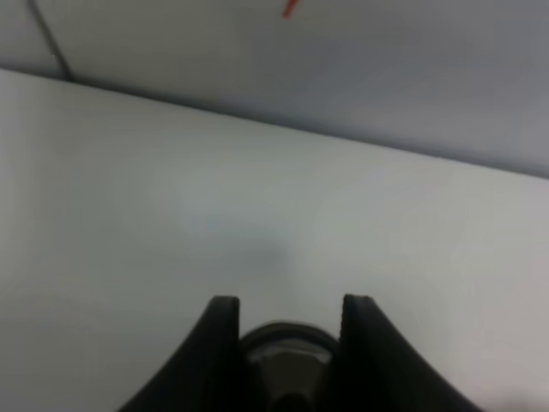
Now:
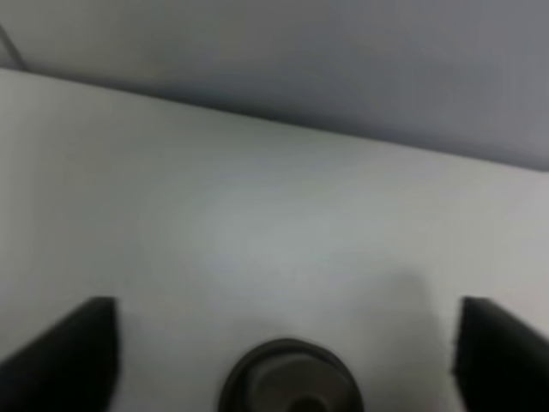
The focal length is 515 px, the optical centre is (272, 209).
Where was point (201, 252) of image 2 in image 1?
[235, 242]
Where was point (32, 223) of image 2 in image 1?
[96, 216]
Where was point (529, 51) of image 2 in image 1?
[511, 80]
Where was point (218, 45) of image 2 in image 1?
[250, 67]
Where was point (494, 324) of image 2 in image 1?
on the gripper
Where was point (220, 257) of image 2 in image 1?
[251, 246]
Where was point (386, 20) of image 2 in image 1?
[393, 54]
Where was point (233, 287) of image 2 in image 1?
[262, 272]
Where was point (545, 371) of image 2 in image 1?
on the gripper
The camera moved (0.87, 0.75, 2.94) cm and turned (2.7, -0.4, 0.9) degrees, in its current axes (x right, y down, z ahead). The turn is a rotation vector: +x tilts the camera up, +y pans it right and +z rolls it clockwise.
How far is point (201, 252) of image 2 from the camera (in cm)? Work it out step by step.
Same point in image 1: (235, 242)
Lens distortion: small
With the camera's turn undone = (235, 242) rotated by (-2.7, 0.4, -0.9) degrees = (239, 267)
Shift in x = 239 - 201 = 38 px
Pixels from centre = 239 - 272 = -33 px
Depth = (focal length * move right - pixels from centre * move ahead) / shift = (515 * 0.87 - (-33) * 2.94) / 38 = (448.05 - (-97.02)) / 38 = 545.07 / 38 = 14.3 cm
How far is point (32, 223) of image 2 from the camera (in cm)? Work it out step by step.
Same point in image 1: (96, 216)
Lens distortion: small
With the camera's turn undone = (96, 216) rotated by (-2.7, 0.4, -0.9) degrees = (100, 243)
Shift in x = 100 - 32 = 68 px
Pixels from centre = 100 - 272 = -172 px
Depth = (focal length * move right - pixels from centre * move ahead) / shift = (515 * 0.87 - (-172) * 2.94) / 68 = (448.05 - (-505.68)) / 68 = 953.73 / 68 = 14.0 cm
